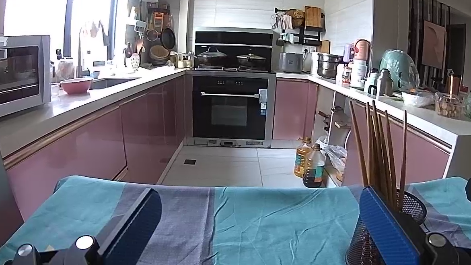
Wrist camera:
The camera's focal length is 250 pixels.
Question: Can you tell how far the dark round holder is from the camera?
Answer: about 0.26 m

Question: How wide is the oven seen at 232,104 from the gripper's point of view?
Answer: about 0.85 m

